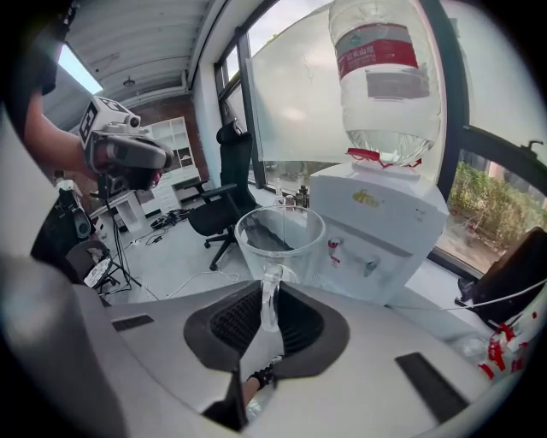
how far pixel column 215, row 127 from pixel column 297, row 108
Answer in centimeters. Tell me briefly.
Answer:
The 3D distance between pixel column 215, row 127 and pixel column 297, row 108 comes to 172.8 cm.
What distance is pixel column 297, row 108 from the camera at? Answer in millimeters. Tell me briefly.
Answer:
Pixel column 297, row 108 sits 897 mm from the camera.
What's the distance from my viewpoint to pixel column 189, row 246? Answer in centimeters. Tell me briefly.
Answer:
Pixel column 189, row 246 is at a depth of 139.5 cm.
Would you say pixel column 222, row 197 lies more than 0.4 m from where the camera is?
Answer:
yep
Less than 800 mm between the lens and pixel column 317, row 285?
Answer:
yep
